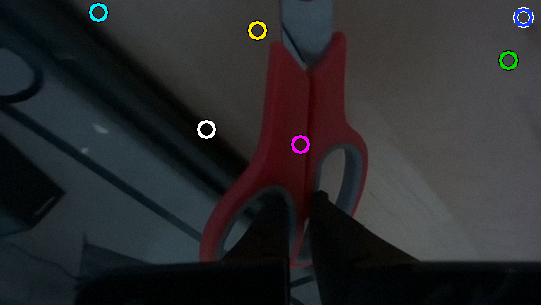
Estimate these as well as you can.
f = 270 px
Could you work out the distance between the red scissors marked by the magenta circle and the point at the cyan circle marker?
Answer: 3.3 inches
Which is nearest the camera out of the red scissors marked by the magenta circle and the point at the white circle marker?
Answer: the red scissors marked by the magenta circle
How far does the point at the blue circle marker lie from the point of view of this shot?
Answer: 3.6 inches
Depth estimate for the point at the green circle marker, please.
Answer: 3.9 inches
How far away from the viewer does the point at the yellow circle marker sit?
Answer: 3.8 inches
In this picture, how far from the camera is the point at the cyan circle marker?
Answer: 3.8 inches
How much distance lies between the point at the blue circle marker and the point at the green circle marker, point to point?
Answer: 0.6 inches
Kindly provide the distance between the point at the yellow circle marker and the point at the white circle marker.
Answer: 1.9 inches
